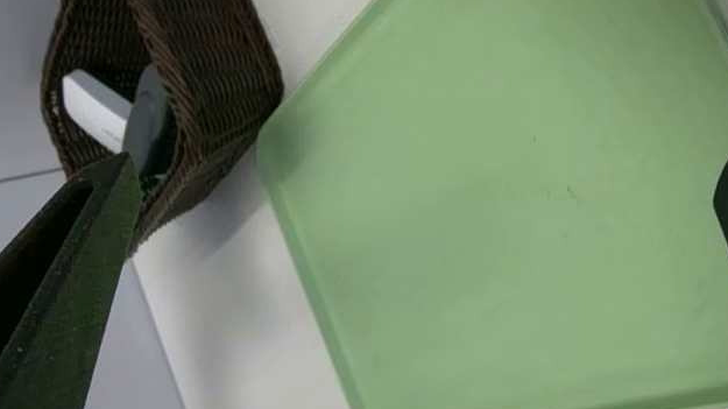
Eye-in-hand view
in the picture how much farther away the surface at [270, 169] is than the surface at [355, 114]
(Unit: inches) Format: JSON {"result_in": 4.0}
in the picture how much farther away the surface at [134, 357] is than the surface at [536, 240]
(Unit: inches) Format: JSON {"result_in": 20.5}
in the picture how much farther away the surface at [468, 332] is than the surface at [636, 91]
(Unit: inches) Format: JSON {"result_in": 4.9}
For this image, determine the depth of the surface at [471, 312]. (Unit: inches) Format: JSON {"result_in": 17.9}
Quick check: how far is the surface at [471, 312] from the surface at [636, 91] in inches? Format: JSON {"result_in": 6.9}
